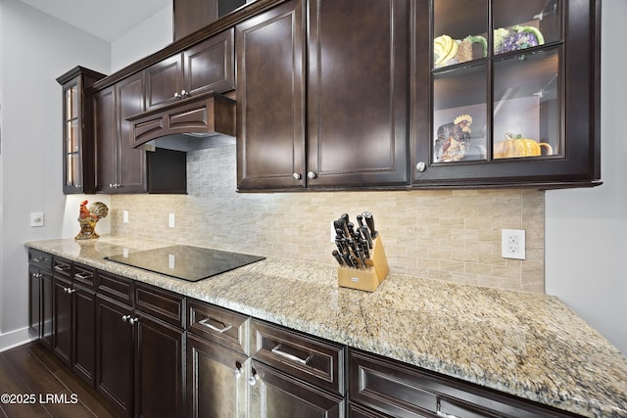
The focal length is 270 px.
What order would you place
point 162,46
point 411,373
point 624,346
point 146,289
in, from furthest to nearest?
point 162,46 → point 146,289 → point 624,346 → point 411,373

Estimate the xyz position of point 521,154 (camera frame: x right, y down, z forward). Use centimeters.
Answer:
(70, -18, 90)

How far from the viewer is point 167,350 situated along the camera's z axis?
135cm

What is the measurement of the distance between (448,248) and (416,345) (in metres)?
0.67

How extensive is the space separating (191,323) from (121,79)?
208 cm

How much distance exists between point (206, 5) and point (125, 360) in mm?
2302

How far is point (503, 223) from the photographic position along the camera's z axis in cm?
120

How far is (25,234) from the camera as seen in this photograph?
2.51m

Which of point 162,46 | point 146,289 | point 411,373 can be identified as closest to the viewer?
point 411,373

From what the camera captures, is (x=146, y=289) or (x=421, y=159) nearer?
(x=421, y=159)

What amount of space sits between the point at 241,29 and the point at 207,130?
24.1 inches

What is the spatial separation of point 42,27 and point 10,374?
307 centimetres

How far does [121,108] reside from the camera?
2217 millimetres

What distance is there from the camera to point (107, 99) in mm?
2359

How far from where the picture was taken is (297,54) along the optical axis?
132 cm

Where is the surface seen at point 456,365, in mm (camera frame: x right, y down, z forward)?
(366, 403, 692)

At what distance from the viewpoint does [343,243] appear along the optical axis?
1166 millimetres

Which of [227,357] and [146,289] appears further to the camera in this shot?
[146,289]

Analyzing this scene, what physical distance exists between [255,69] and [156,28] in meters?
1.91

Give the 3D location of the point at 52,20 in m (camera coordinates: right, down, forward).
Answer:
(-2.55, -1.85, 2.63)

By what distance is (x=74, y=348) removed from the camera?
1978 mm

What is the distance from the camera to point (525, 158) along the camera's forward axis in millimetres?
891

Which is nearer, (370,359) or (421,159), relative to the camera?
(370,359)
